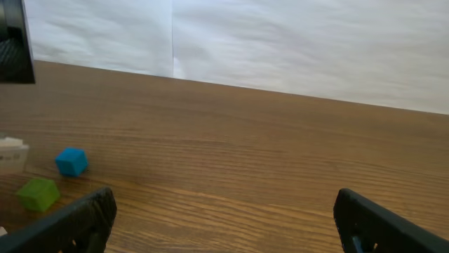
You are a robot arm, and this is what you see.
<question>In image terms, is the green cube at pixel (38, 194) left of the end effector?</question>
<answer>yes</answer>
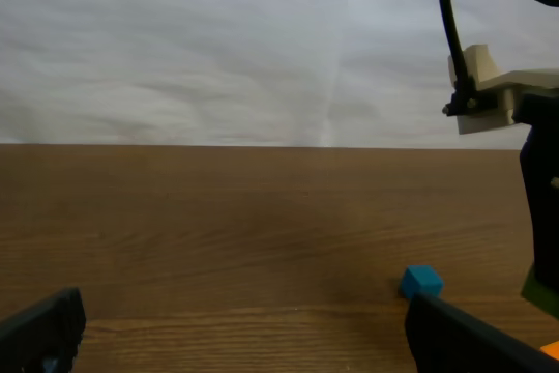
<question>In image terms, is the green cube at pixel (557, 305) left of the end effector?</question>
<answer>no</answer>
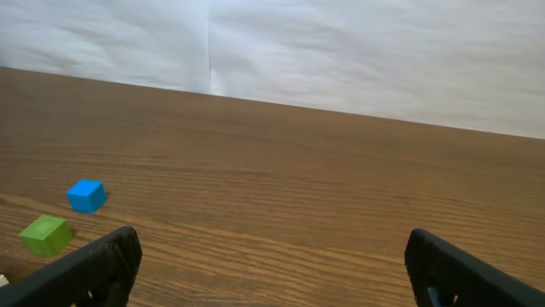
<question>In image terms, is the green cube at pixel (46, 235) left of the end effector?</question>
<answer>yes</answer>
